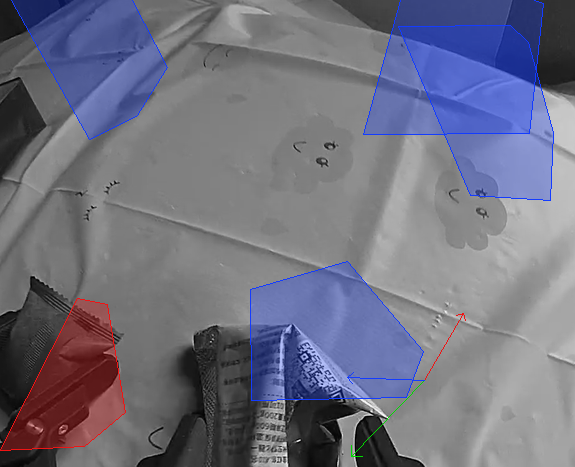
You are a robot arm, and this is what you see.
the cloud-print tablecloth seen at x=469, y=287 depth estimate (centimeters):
17
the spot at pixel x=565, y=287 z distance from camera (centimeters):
17
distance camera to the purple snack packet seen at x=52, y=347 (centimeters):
13
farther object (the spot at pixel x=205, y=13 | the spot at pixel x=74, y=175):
spot at pixel x=205, y=13
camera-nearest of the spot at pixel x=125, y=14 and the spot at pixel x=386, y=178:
spot at pixel x=386, y=178
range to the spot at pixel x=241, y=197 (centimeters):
21
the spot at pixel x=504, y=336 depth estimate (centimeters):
16
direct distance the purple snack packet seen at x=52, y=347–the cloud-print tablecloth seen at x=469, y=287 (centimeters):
19
